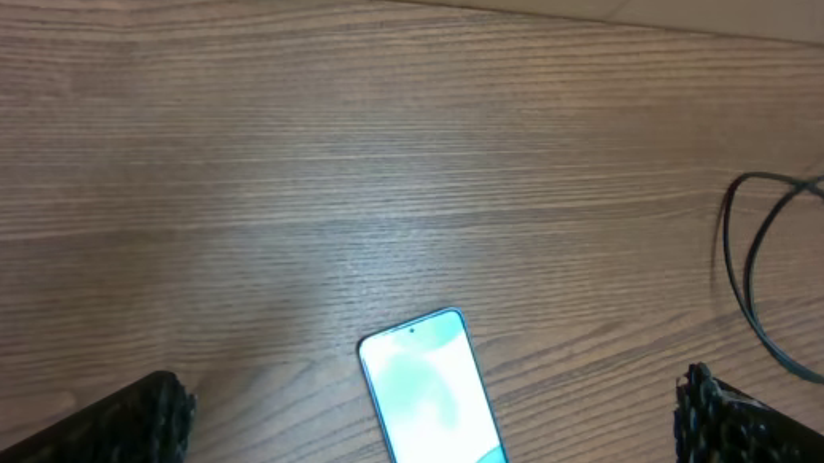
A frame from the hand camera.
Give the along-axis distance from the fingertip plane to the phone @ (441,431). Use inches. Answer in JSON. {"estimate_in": 6.9}
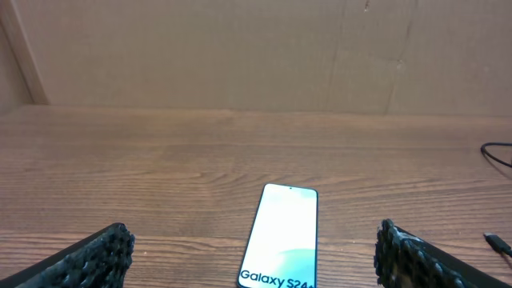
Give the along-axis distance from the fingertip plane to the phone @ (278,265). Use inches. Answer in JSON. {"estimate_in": 4.3}
